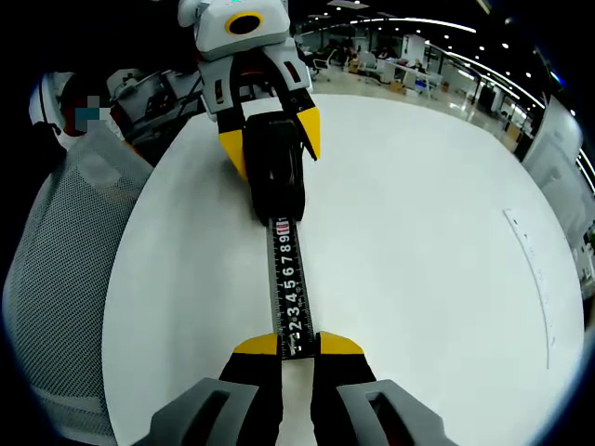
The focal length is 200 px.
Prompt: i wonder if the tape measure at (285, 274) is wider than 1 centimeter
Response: Yes

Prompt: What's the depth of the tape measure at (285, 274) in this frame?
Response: Approximately 136 millimeters

